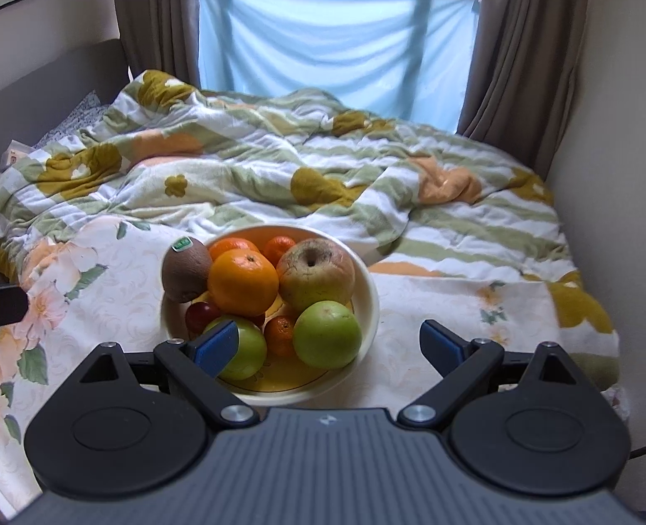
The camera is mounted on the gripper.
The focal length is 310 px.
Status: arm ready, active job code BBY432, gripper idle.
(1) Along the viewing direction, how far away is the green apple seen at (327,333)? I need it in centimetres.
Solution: 21.7 cm
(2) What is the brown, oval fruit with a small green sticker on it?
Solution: kiwi
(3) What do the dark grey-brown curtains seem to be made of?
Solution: fabric
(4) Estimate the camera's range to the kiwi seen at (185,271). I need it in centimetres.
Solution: 24.0 cm
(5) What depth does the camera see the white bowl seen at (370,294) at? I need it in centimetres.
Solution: 27.6 cm
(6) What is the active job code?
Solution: BBY432
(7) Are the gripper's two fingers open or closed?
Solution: open
